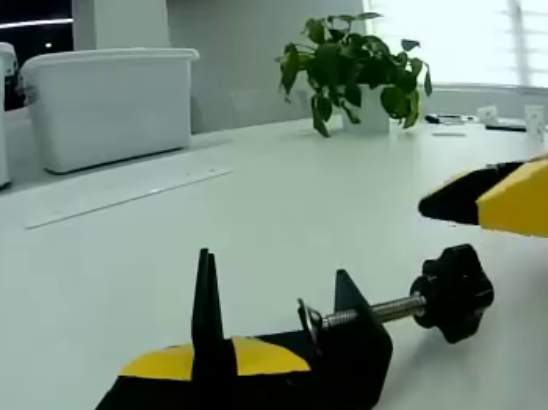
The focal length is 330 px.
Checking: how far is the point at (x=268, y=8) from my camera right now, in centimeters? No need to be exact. Depth: 276 centimeters.
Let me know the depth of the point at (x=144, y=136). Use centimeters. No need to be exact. Estimated at 69 centimeters.
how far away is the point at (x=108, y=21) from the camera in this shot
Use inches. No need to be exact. It's 88 inches away.
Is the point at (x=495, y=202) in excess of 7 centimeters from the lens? Yes
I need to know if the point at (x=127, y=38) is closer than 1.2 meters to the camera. No
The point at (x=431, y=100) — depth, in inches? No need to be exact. It's roughly 81 inches from the lens.
